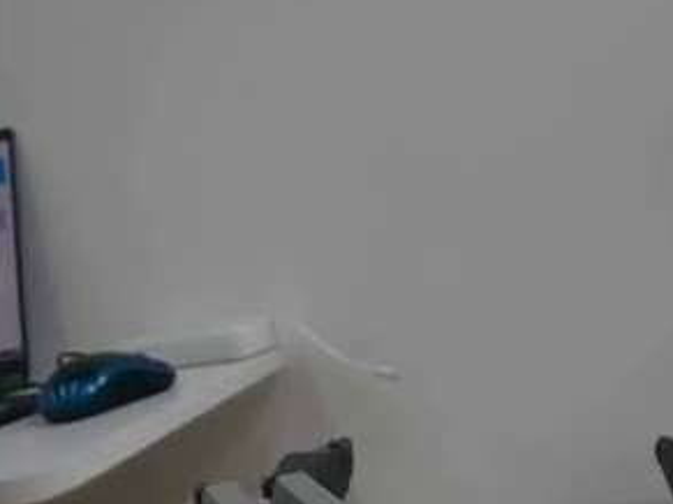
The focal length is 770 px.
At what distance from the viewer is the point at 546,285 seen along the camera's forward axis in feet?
2.116

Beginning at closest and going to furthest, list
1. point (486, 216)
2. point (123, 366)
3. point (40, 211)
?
1. point (123, 366)
2. point (486, 216)
3. point (40, 211)

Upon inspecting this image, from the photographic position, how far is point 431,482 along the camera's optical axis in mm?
685

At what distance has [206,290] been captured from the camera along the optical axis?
28.68 inches

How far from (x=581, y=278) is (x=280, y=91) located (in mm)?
313

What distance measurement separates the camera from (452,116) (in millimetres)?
659

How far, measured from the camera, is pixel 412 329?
0.680 m

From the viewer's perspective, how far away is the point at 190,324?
733 mm

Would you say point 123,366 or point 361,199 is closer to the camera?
point 123,366

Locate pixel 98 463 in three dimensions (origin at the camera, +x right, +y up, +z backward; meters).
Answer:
(-0.124, -0.112, -0.423)

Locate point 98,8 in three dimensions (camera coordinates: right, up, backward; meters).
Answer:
(-0.212, 0.222, -0.745)

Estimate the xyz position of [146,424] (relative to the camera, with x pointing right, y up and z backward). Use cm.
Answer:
(-11.0, -10.2, -47.2)

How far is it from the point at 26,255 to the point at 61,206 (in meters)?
0.057

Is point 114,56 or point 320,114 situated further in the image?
point 114,56

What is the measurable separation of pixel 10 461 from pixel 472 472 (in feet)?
1.283

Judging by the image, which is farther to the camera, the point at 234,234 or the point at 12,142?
the point at 12,142

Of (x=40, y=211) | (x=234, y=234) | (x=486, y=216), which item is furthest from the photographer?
(x=40, y=211)

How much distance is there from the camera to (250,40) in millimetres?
706

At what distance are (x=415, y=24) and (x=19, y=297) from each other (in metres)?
0.433

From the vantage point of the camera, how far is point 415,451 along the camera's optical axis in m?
0.687

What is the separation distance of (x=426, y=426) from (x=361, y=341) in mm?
97

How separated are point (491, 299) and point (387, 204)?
0.407 feet

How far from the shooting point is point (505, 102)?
64.6 cm
